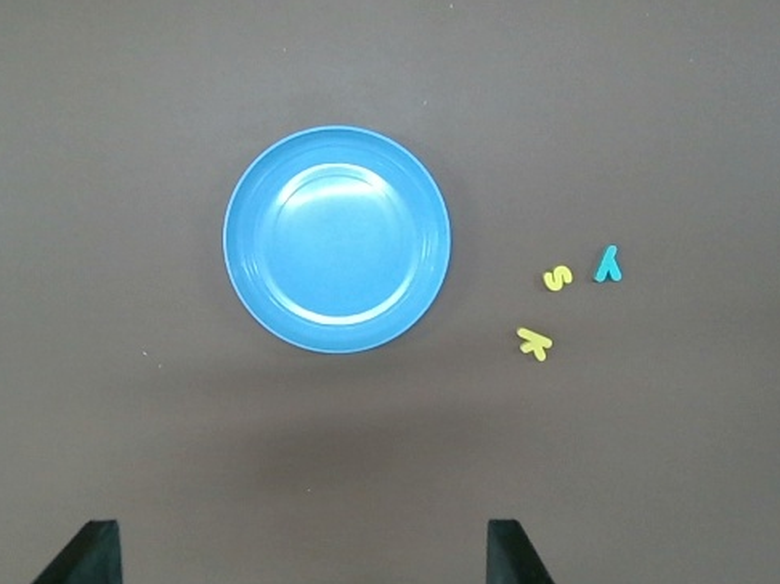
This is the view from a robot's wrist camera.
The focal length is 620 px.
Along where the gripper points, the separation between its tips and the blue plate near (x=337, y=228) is 40.3 cm.
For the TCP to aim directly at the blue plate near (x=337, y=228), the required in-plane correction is 0.3 cm to the right and 9.0 cm up.
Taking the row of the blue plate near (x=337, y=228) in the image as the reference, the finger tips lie below it.
